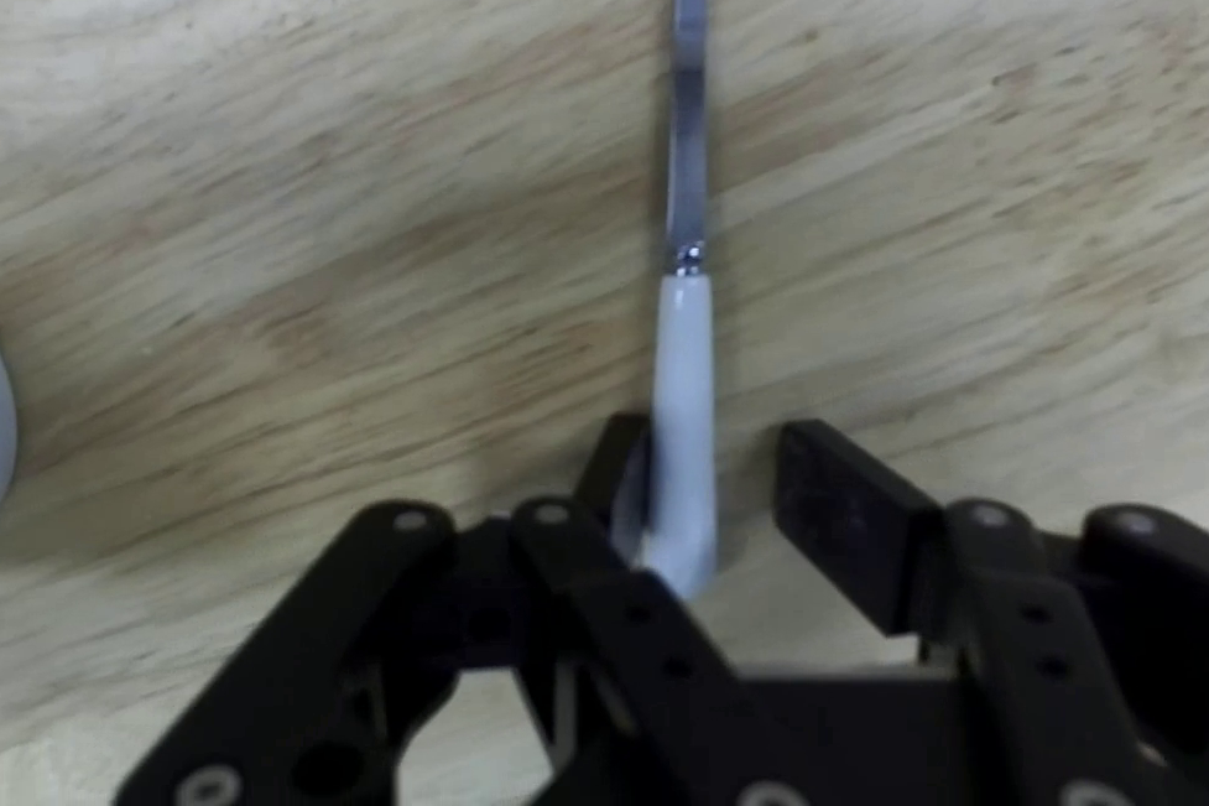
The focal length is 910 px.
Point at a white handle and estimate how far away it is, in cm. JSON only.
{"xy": [679, 451], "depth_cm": 15.6}
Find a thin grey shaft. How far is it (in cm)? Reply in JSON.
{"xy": [684, 166], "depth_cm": 15.0}
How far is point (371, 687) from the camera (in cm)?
9.2
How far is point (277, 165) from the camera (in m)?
0.152
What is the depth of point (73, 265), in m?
0.157
